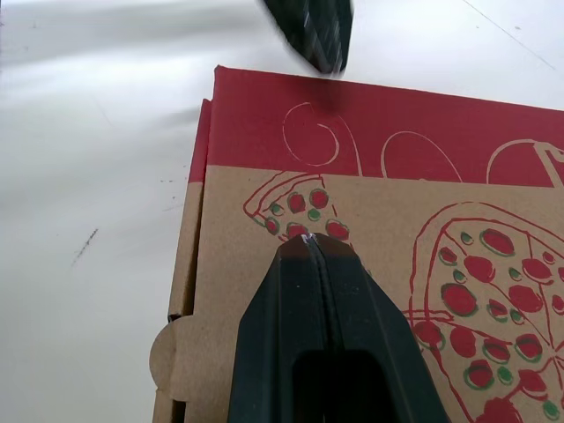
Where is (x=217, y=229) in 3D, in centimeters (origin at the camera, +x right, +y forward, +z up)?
(-2.0, 10.6, -0.6)

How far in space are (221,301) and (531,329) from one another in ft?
0.303

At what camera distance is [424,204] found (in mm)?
121

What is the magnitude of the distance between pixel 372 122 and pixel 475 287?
71 mm

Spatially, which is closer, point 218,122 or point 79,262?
point 218,122

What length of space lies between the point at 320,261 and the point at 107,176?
0.172m

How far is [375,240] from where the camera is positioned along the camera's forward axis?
11.2 centimetres

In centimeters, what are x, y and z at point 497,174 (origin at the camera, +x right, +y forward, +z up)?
(8.3, 13.3, 1.4)

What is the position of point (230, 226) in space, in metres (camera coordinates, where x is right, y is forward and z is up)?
(-0.016, 0.107, -0.005)

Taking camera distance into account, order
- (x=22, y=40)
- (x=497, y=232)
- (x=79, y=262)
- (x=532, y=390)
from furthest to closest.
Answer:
(x=22, y=40) → (x=79, y=262) → (x=497, y=232) → (x=532, y=390)

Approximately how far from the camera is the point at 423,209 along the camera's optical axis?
0.393ft

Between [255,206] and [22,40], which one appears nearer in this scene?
[255,206]

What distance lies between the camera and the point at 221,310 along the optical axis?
9.2cm

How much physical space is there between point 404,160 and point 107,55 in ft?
0.815

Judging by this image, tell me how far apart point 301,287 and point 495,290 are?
0.075 m

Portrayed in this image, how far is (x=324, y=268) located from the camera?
76mm

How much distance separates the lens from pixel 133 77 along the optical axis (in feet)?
0.828

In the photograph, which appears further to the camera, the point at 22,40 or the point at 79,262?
the point at 22,40

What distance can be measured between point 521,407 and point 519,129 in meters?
0.112

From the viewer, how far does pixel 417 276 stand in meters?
0.107

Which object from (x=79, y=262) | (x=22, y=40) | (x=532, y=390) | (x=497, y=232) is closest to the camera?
(x=532, y=390)

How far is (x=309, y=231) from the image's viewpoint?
0.110 meters

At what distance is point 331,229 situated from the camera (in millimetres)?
111
